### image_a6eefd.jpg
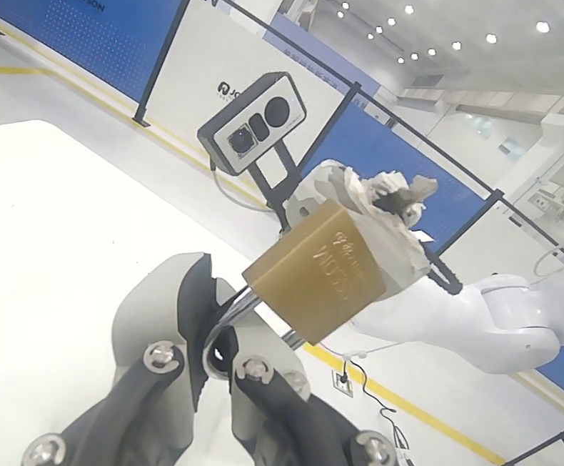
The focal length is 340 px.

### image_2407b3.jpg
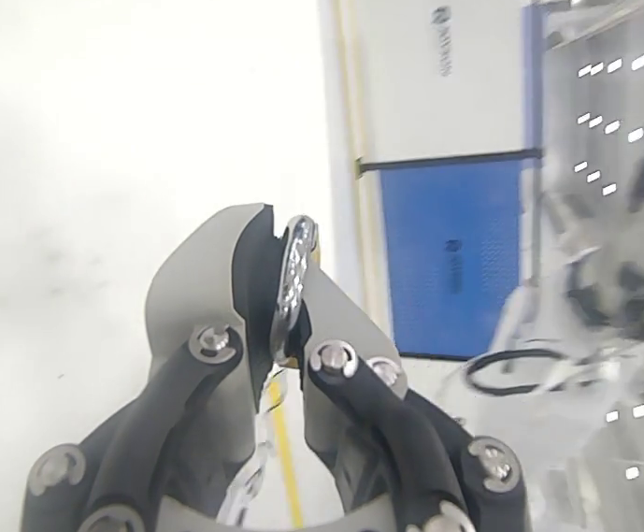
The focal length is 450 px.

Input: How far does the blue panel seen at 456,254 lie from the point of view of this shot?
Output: The range from the camera to the blue panel seen at 456,254 is 3.11 metres.
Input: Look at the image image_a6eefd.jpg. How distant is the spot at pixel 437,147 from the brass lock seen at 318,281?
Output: The brass lock seen at 318,281 and the spot at pixel 437,147 are 3.19 metres apart.
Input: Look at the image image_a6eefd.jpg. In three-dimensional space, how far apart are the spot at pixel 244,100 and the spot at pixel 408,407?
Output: Between the spot at pixel 244,100 and the spot at pixel 408,407, the distance is 2.14 metres.
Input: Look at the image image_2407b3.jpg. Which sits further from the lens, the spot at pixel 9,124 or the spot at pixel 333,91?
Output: Of the two, the spot at pixel 333,91 and the spot at pixel 9,124, the farther is the spot at pixel 333,91.
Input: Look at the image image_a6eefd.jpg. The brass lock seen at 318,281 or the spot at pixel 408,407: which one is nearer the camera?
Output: Comparing the brass lock seen at 318,281 with the spot at pixel 408,407, the nearer to the camera is the brass lock seen at 318,281.
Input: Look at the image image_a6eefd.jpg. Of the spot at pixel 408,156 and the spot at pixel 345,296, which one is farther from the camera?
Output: Out of the spot at pixel 345,296 and the spot at pixel 408,156, the one further from the camera is the spot at pixel 408,156.
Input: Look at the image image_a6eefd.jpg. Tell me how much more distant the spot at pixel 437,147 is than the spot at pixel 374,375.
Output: The additional distance from the camera to the spot at pixel 437,147, beyond the spot at pixel 374,375, is 0.97 metres.
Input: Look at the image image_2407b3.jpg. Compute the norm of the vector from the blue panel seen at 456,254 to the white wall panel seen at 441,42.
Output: Taking depth into account, the blue panel seen at 456,254 and the white wall panel seen at 441,42 are 1.35 metres apart.
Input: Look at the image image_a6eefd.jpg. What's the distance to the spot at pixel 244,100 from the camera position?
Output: From the lens, the spot at pixel 244,100 is about 0.24 metres away.
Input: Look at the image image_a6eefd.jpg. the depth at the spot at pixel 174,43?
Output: The estimated depth of the spot at pixel 174,43 from the camera is 2.73 metres.
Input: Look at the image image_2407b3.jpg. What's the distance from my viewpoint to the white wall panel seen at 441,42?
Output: The scene depth at the white wall panel seen at 441,42 is 2.66 metres.
